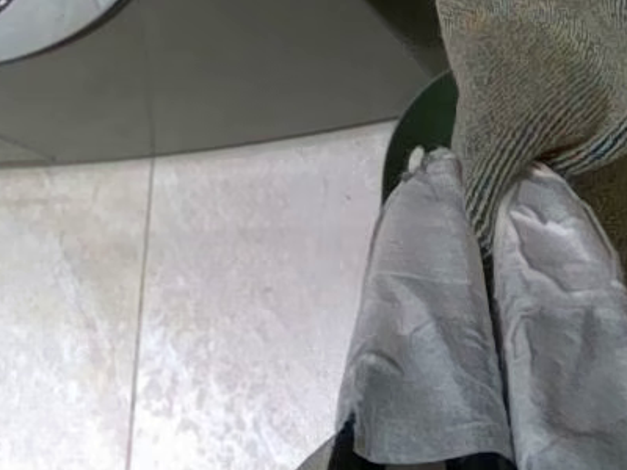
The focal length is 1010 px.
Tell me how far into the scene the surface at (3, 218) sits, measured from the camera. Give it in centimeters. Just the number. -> 113.0
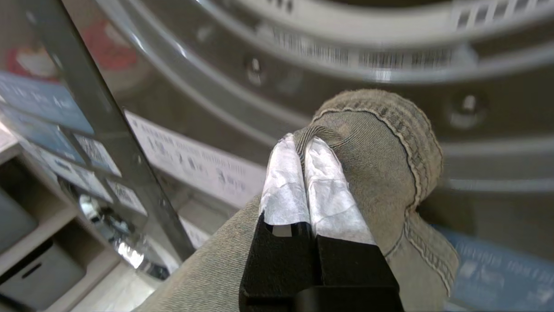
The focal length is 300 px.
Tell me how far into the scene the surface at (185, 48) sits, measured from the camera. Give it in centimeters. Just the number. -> 28.3
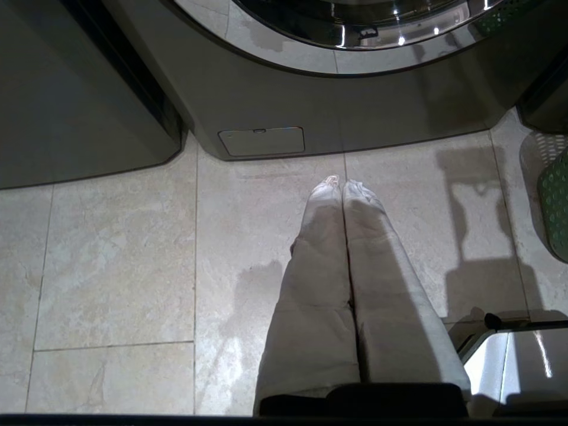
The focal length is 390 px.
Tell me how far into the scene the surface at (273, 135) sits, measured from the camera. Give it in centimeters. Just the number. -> 75.5
